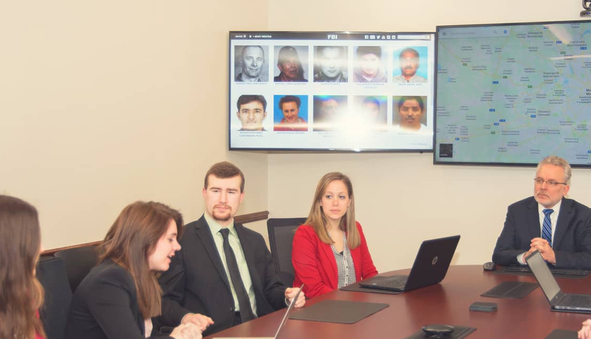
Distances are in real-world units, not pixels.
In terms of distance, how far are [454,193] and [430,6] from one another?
4.77ft

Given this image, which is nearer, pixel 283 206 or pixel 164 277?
pixel 164 277

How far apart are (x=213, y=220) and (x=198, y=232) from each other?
3.8 inches

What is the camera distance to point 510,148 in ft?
18.5

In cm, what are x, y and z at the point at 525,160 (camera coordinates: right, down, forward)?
(168, -7, 560)

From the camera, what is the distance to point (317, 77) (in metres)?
5.92

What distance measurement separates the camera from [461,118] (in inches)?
227

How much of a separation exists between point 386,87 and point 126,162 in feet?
6.54

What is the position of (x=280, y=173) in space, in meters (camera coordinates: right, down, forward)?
(-0.12, 0.04, 6.59)

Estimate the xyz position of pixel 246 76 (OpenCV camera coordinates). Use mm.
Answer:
(-364, -697, 5951)

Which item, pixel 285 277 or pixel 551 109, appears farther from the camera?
pixel 551 109

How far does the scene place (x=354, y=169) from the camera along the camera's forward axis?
20.8ft

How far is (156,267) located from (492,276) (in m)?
1.96

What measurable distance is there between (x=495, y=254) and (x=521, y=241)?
0.23 metres

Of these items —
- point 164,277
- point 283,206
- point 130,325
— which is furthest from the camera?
point 283,206

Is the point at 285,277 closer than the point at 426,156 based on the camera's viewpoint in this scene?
Yes

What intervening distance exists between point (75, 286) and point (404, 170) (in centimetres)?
324

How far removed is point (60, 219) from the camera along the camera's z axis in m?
4.65

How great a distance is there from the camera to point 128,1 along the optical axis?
5156mm

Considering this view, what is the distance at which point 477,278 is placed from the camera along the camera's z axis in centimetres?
397

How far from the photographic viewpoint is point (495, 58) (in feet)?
18.5

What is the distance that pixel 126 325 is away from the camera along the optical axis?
8.17 feet

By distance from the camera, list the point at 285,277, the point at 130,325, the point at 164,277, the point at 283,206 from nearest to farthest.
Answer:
the point at 130,325 → the point at 164,277 → the point at 285,277 → the point at 283,206
